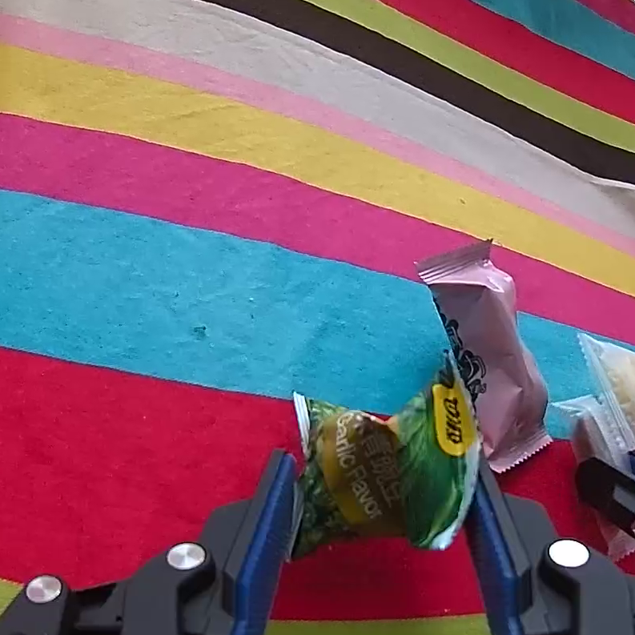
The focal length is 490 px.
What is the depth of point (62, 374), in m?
0.123
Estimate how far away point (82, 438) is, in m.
0.117
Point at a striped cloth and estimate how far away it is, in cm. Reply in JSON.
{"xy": [111, 119], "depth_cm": 17.9}
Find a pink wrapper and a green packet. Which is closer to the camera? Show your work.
Pink wrapper: at (472, 293), depth ≈ 16.6 cm
Green packet: at (401, 477), depth ≈ 10.9 cm
Comparison: 10.9 < 16.6
Closer: green packet
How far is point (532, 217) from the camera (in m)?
0.284
